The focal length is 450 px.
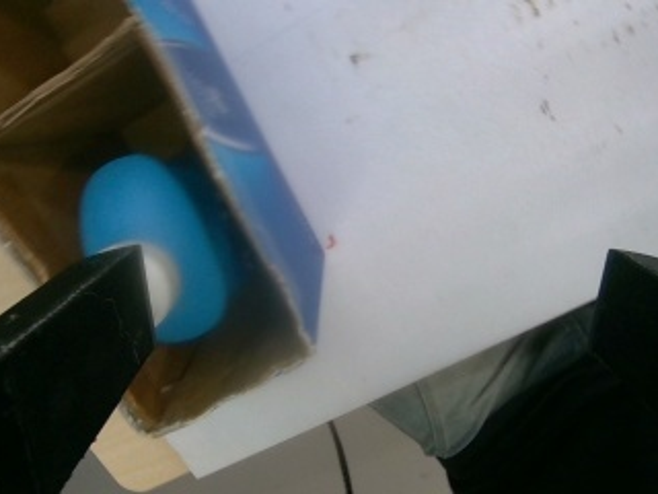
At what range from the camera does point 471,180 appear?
0.342 metres

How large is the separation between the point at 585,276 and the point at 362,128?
0.710 ft

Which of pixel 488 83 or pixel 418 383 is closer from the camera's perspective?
pixel 488 83

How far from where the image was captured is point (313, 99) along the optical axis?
327mm

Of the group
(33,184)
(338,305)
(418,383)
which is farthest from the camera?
(418,383)

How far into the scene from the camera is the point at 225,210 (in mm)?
224

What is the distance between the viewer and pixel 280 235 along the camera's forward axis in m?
0.231

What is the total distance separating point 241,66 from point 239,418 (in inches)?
11.54

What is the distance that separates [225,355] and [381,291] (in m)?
0.152

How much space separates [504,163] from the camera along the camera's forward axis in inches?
13.35

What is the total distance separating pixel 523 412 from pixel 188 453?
1.138ft

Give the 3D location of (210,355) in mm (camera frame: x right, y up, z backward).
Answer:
(-71, -65, -268)

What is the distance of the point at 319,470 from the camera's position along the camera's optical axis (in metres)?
1.148

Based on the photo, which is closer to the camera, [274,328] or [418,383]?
[274,328]

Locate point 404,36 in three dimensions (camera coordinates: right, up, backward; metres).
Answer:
(0.053, 0.149, -0.316)

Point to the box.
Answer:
(249,186)

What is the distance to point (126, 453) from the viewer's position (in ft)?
1.375

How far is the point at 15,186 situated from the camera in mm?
200

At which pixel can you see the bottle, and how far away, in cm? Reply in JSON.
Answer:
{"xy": [159, 248], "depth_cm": 18.1}
